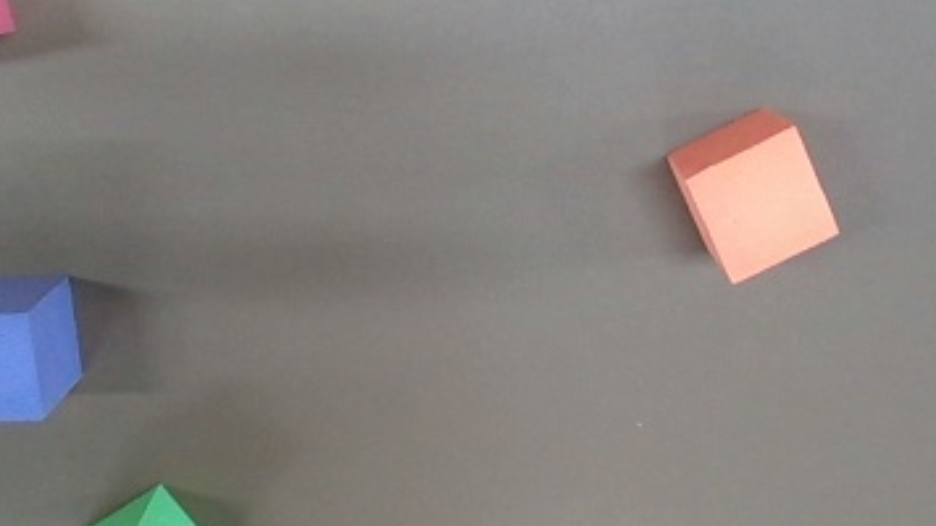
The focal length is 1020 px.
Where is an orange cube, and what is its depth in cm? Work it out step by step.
Location: (748, 177)
Edges: (722, 126), (785, 259)
Apparent size = √((785 − 722)² + (259 − 126)²) = 147 px
True size ≈ 7.8 cm
Depth = focal length × true size / apparent size = 1020 × 7.8 / 147 = 54.1 cm
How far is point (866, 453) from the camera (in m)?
0.616
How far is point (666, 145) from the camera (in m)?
0.555
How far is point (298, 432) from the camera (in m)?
0.593
